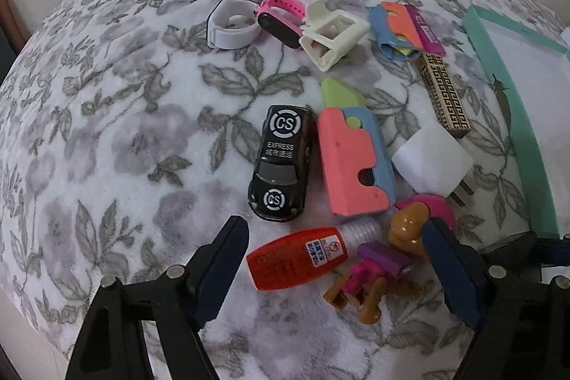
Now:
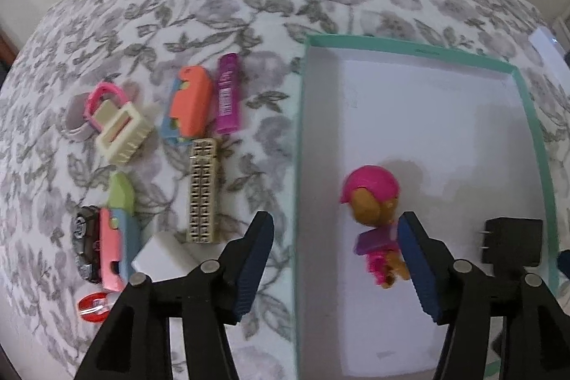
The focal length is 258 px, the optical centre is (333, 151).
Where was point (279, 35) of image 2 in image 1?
[433, 3]
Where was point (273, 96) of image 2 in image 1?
[453, 41]
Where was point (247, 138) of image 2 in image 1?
[451, 63]
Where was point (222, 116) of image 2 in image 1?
[431, 43]
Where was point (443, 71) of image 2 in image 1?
[531, 46]
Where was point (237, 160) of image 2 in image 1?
[451, 77]
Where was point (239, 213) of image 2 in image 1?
[468, 114]
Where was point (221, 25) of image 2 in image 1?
out of view
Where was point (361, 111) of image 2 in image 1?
[506, 60]
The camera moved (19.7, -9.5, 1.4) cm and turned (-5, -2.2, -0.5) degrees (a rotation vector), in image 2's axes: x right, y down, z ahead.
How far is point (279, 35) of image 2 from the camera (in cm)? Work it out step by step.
Same point in image 1: (433, 3)
Lens distortion: too large to triangulate
Depth ≈ 24.2 cm
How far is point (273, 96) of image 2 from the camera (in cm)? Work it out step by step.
Same point in image 1: (453, 41)
Lens distortion: too large to triangulate
Depth ≈ 21.7 cm
